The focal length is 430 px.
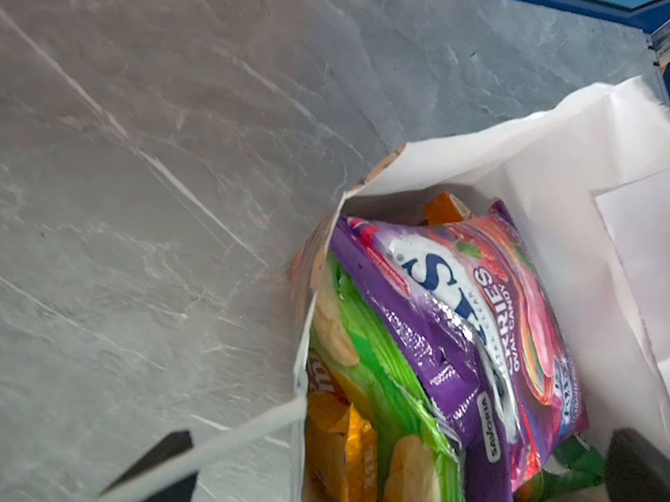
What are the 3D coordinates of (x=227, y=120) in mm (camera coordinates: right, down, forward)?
(-93, -111, 395)

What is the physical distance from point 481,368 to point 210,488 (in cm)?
24.6

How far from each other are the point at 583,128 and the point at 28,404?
36.6 cm

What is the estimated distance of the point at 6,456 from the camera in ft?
1.03

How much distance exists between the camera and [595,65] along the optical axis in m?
0.55

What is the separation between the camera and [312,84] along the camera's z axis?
0.42 metres

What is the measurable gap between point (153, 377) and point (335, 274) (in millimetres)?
218

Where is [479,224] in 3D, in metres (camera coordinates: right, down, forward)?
(0.077, -0.013, 0.216)

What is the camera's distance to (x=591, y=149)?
178mm

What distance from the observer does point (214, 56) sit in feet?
1.33

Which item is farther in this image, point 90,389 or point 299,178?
point 299,178

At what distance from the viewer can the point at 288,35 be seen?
1.408ft

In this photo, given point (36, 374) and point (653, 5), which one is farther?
point (653, 5)

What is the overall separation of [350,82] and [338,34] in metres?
0.05

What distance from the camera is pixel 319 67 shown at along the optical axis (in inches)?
16.94

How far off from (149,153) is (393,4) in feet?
1.01

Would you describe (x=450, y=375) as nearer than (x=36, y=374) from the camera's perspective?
Yes

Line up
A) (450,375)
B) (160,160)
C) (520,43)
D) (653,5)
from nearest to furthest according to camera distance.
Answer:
(450,375) → (160,160) → (520,43) → (653,5)

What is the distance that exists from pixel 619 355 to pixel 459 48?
0.40m

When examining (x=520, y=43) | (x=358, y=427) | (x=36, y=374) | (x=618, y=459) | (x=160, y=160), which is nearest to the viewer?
(x=618, y=459)

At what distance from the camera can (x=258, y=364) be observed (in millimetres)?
359

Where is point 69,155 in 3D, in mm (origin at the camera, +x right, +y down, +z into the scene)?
(-197, -70, 358)

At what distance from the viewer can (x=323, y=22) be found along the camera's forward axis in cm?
44.3
